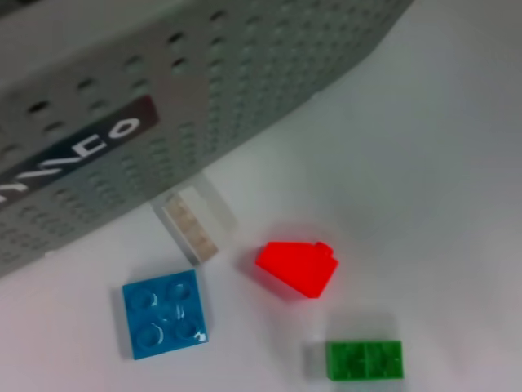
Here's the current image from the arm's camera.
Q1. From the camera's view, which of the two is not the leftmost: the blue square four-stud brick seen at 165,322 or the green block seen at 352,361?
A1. the green block

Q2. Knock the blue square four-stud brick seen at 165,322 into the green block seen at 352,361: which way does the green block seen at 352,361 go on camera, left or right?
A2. right

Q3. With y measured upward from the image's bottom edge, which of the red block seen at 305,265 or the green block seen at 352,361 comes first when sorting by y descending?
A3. the red block

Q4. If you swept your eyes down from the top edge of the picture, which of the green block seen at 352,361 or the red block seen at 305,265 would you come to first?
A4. the red block

